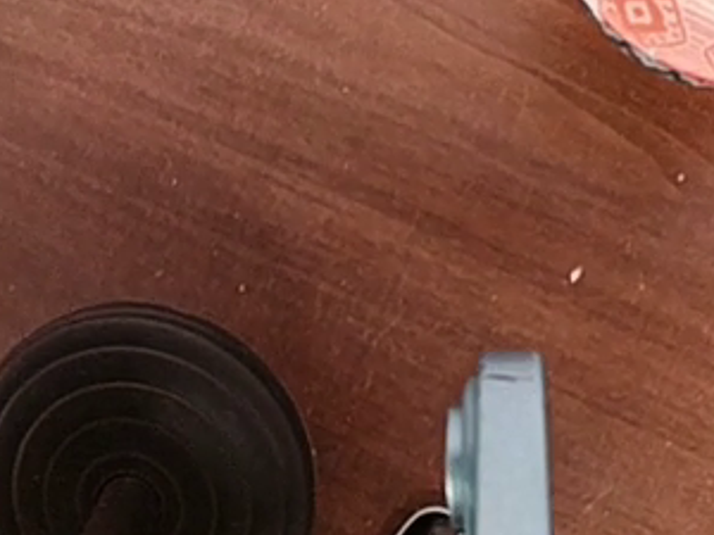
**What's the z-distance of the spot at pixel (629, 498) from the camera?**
26.4 centimeters or so.

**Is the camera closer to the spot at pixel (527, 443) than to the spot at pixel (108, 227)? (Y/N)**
Y

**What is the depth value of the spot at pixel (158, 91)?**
The camera is 30.8 centimeters from the spot at pixel (158, 91).

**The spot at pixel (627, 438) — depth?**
Depth: 26.7 centimeters.

